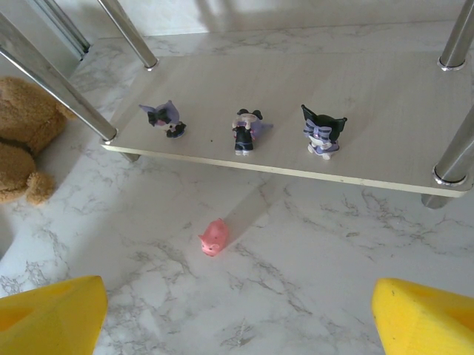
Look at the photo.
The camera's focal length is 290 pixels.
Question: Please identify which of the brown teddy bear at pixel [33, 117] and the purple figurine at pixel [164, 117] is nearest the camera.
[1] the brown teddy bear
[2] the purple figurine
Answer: [2] the purple figurine

